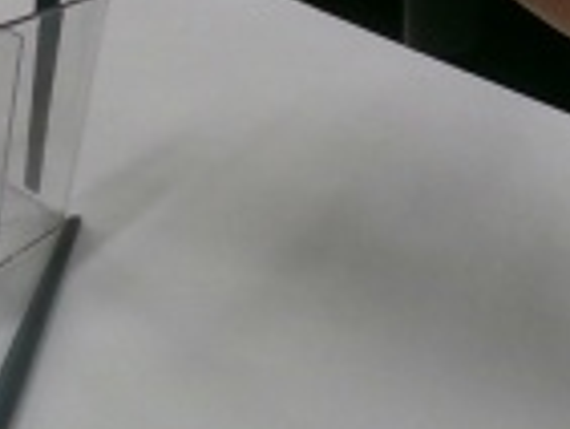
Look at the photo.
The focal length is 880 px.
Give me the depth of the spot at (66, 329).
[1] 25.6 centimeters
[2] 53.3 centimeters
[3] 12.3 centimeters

1

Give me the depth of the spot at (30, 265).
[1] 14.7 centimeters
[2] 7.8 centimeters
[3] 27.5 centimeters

3

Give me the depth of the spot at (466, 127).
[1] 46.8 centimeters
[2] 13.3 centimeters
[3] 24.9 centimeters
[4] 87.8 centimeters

1

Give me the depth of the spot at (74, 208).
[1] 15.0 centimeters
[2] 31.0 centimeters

2

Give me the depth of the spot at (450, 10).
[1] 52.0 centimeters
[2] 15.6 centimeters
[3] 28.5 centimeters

3

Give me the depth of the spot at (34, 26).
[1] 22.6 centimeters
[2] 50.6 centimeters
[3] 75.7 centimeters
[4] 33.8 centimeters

1

